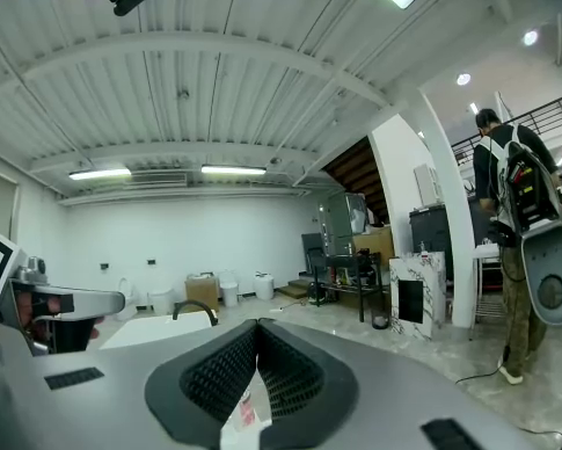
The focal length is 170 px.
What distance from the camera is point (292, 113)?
2.266 metres

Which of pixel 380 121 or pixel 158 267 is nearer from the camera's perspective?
pixel 380 121

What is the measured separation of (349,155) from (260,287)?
3.286m

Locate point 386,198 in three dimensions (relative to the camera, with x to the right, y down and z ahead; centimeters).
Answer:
(154.7, -38.6, 240.4)

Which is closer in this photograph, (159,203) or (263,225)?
(159,203)

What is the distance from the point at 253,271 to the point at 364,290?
256.2 cm

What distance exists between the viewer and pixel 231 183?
4.080 meters

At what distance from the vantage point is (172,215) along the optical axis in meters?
3.427

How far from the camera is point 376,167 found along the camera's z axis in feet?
10.630

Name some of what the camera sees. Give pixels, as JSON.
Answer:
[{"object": "small white paper tag", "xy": [242, 430]}]

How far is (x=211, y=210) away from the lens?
151.13 inches

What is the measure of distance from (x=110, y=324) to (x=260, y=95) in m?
4.217

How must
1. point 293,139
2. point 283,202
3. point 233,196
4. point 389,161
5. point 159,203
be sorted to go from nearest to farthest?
point 389,161
point 293,139
point 159,203
point 233,196
point 283,202

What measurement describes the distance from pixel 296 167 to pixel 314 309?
2937 mm

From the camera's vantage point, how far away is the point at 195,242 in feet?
11.664

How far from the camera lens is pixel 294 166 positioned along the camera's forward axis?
387.4 centimetres

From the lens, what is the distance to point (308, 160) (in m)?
3.347

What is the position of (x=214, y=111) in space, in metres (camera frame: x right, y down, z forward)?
(-0.829, -1.493, 1.978)
